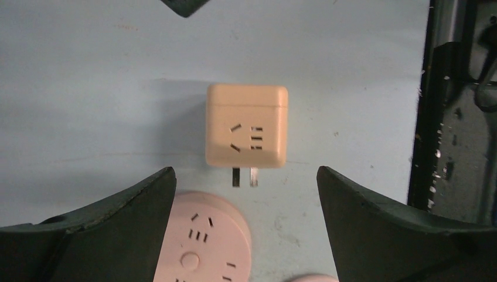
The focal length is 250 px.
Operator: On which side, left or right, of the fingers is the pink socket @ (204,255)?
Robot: left
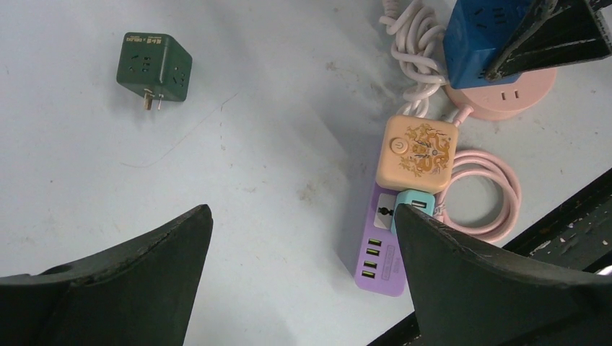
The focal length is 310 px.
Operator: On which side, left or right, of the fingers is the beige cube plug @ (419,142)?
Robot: right
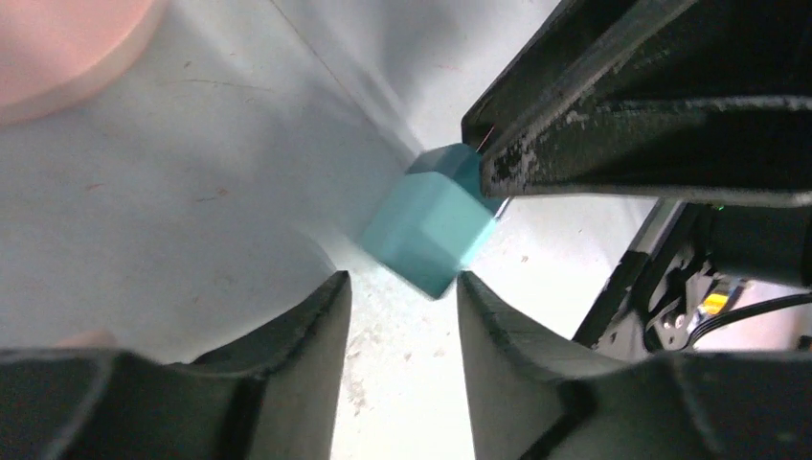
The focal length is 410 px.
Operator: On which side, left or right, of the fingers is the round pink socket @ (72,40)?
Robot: left
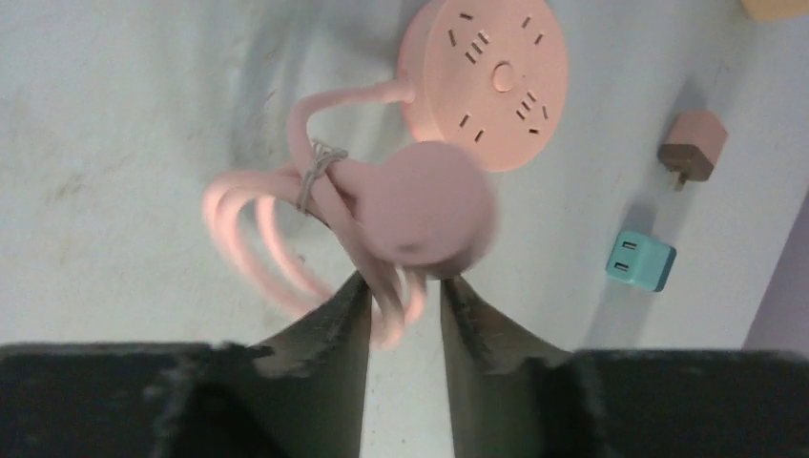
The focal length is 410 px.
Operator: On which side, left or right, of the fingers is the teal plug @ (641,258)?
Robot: right
